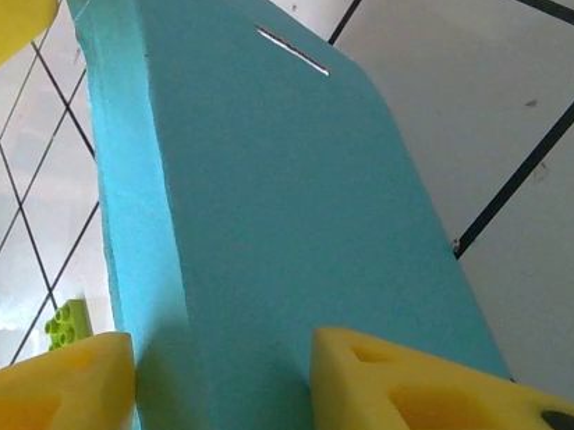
> Sideways distance, fingertips to the turquoise paper box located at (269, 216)? I need it in cm.
right 1.0
> Forward gap along the approach axis between gripper tips and the turquoise paper box? I need it in cm.
2.8
> How far do you have to raise or lower the gripper, in its own frame, to point straight at the turquoise paper box? I need it in cm.
up 1.0
